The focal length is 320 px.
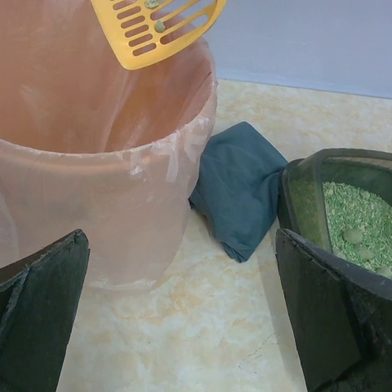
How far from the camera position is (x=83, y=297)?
388mm

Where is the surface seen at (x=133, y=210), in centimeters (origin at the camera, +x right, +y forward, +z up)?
(-4.9, 24.6, -1.1)

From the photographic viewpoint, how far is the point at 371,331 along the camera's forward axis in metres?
0.075

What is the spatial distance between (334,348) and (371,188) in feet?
1.849

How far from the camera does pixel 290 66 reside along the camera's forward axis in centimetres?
75.5

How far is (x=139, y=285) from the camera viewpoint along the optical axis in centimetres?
30.4

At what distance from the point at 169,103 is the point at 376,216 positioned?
409 millimetres

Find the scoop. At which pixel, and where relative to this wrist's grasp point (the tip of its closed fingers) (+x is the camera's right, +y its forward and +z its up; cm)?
(156,28), offset (-2.7, 11.7, 16.0)

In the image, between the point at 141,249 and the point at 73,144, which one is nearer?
the point at 141,249

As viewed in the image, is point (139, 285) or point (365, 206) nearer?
point (139, 285)

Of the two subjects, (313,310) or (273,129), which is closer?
(313,310)

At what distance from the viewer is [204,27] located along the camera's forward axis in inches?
9.94

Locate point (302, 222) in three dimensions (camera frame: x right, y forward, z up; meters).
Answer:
(0.145, 0.442, -0.036)

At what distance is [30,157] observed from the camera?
0.197 meters

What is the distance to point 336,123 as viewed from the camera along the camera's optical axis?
0.725 meters

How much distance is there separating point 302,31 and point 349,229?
1.461 feet

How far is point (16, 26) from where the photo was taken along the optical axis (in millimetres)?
314

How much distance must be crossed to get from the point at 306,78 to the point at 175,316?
0.654 meters
